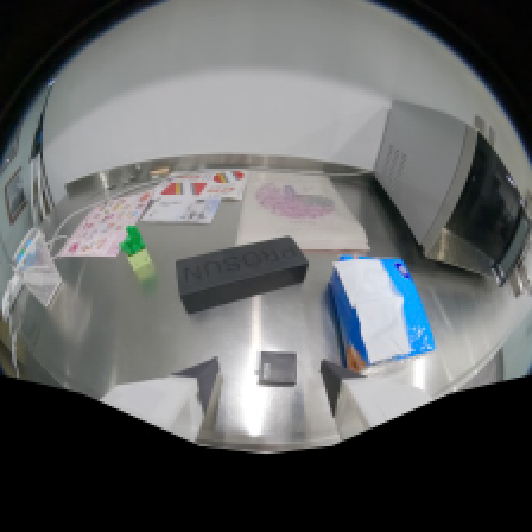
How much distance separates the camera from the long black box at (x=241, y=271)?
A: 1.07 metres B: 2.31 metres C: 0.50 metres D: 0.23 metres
D
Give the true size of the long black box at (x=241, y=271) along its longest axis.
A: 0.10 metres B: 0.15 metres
B
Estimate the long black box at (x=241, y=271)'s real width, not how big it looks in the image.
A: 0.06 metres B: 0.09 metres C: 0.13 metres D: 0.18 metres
A
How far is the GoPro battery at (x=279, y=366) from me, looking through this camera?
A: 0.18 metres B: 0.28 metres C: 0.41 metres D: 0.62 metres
A
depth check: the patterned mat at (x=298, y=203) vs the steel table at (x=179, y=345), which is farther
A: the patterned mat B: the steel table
A
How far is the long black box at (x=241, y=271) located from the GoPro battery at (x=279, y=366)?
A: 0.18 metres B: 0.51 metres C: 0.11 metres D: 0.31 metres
C
